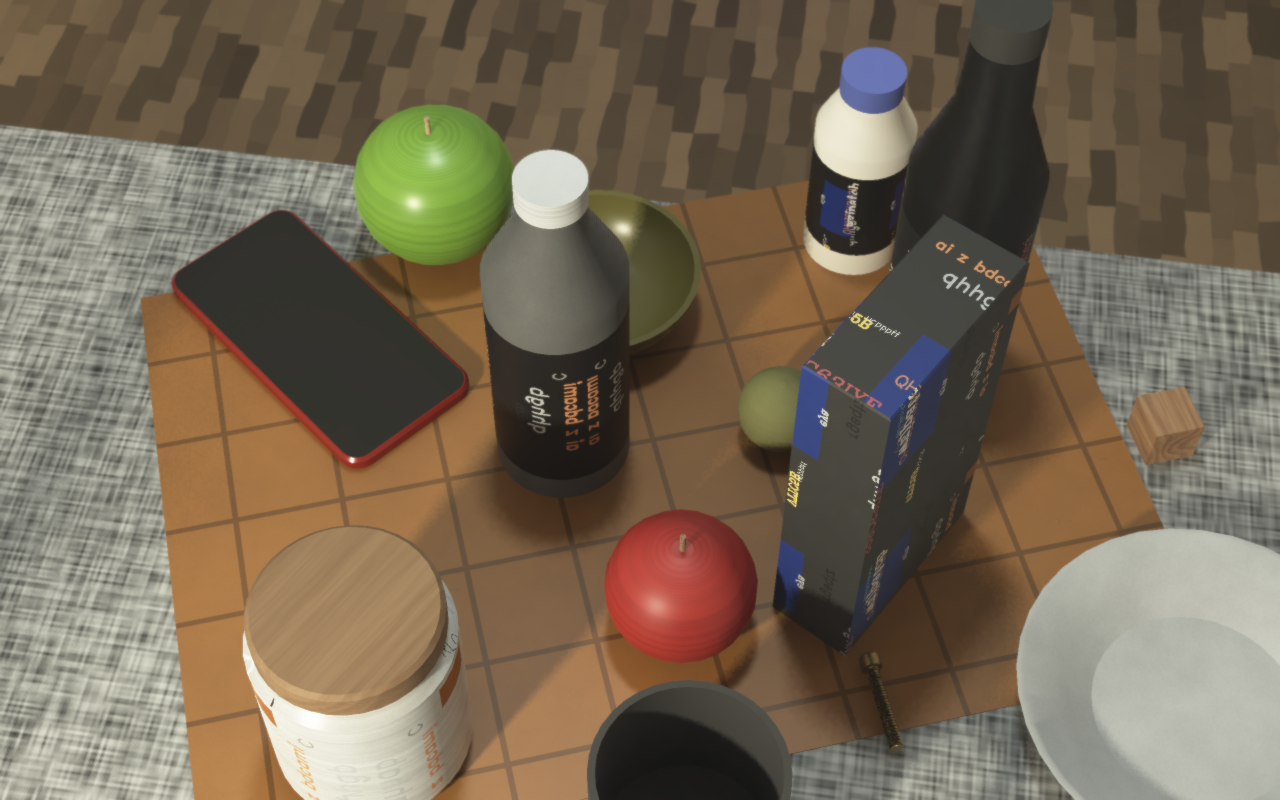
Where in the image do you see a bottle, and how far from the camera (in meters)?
(557, 333), 0.782 meters

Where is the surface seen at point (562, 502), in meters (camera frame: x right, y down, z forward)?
(-0.036, 0.047, 0.882)

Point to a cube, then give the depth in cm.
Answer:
(1165, 425), 88.0 cm

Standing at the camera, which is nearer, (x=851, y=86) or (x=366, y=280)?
(x=851, y=86)

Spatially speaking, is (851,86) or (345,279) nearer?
(851,86)

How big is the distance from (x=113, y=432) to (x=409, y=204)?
176 millimetres

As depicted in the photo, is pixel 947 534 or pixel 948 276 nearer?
pixel 948 276

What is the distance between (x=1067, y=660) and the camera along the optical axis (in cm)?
82.3

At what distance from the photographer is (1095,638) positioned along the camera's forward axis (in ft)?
2.735

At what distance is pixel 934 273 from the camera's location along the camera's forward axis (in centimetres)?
72.9

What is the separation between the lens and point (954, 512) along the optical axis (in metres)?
0.862

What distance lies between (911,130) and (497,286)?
0.767ft

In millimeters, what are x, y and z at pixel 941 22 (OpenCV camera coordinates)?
(322, -403, 2042)

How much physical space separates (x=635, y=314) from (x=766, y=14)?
46.27 inches

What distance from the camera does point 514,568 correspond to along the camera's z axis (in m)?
0.861

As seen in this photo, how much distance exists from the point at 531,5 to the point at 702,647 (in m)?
1.368

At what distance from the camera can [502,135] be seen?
194.4cm

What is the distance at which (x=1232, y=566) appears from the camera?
2.770 ft

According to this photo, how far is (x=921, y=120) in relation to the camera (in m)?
1.958
